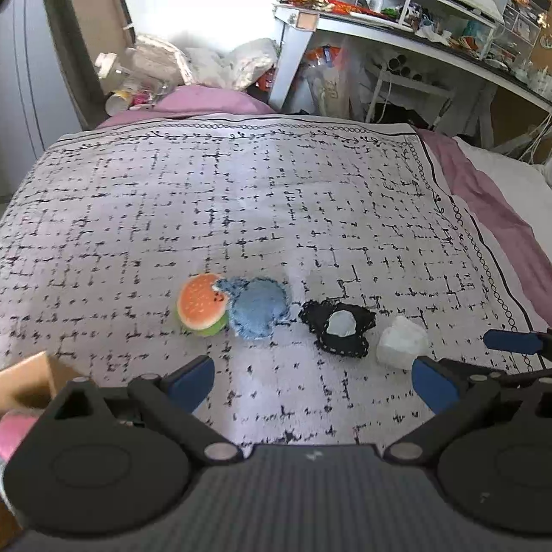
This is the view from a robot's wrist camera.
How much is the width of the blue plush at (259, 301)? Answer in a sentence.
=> The breadth of the blue plush at (259, 301) is about 0.057 meters.
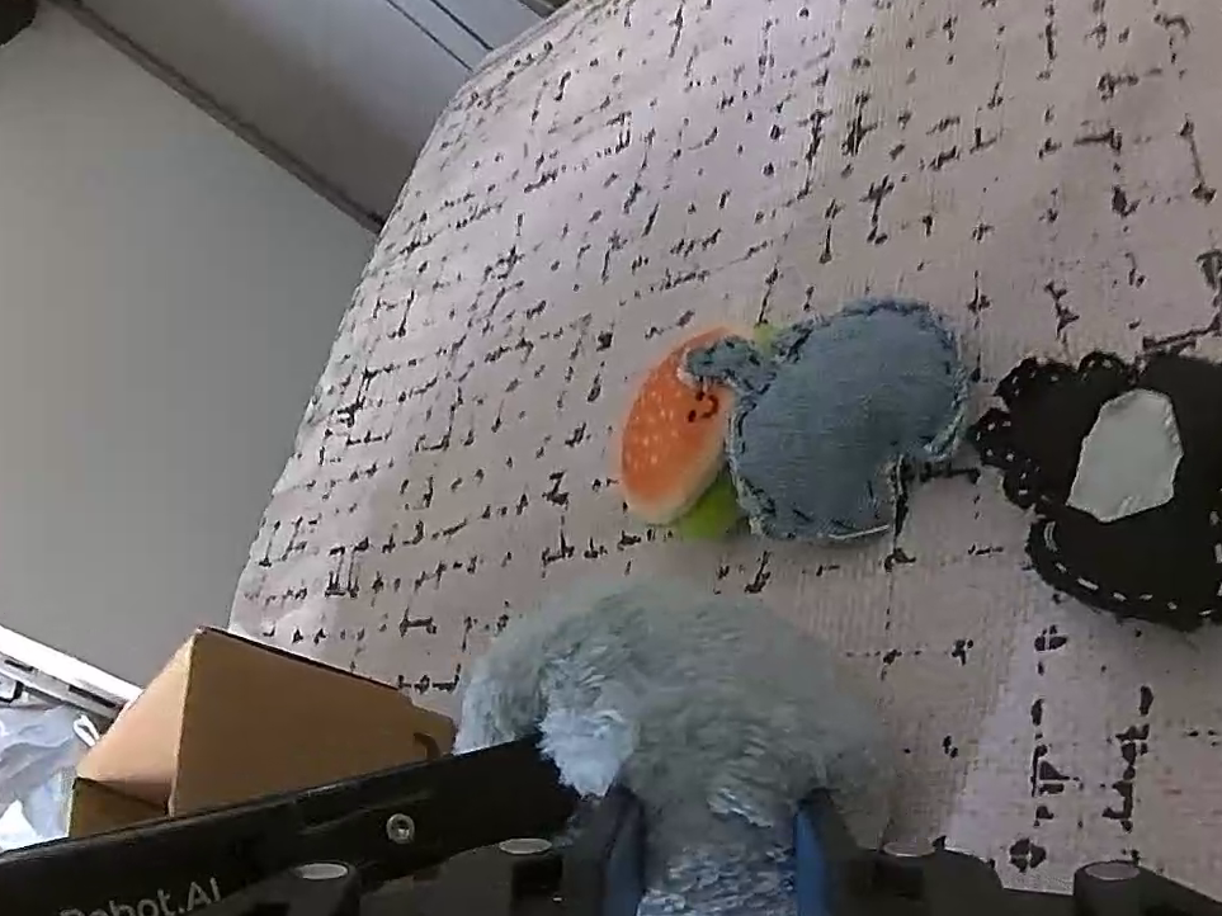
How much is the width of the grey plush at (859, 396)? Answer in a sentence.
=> The breadth of the grey plush at (859, 396) is about 0.060 meters.
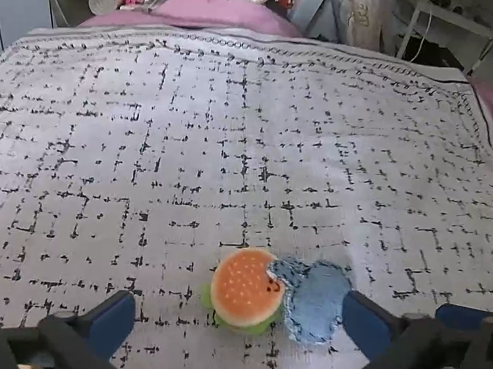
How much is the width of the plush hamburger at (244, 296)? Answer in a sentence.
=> The breadth of the plush hamburger at (244, 296) is about 0.048 meters.
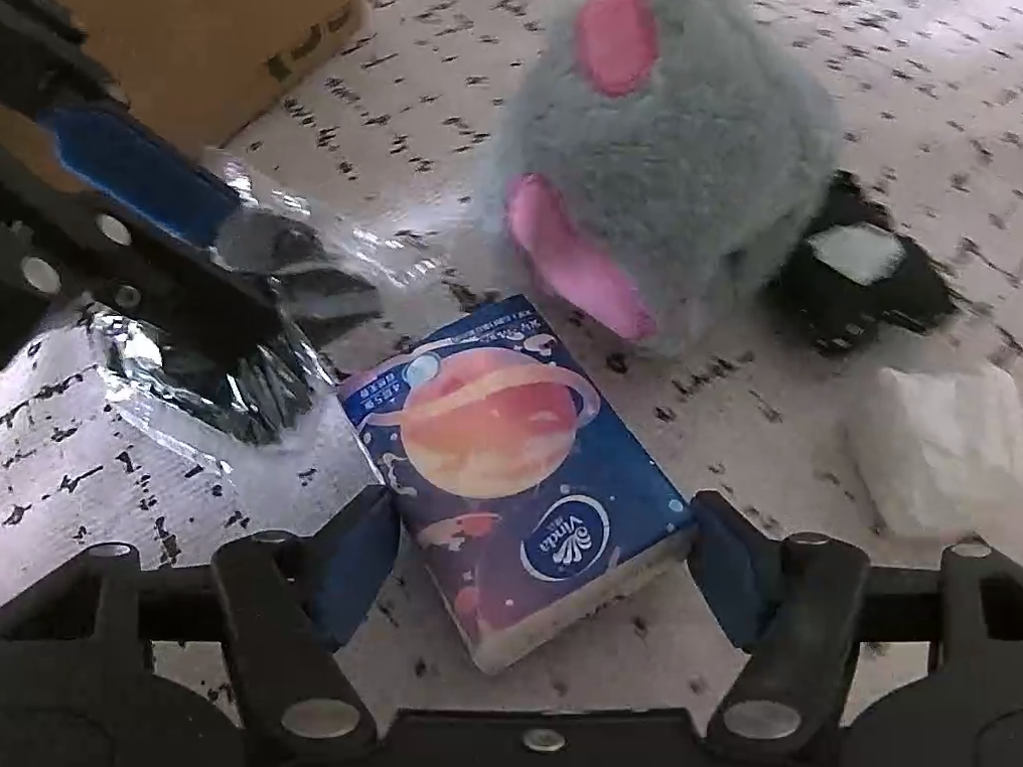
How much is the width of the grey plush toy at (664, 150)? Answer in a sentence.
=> The breadth of the grey plush toy at (664, 150) is about 0.079 meters.
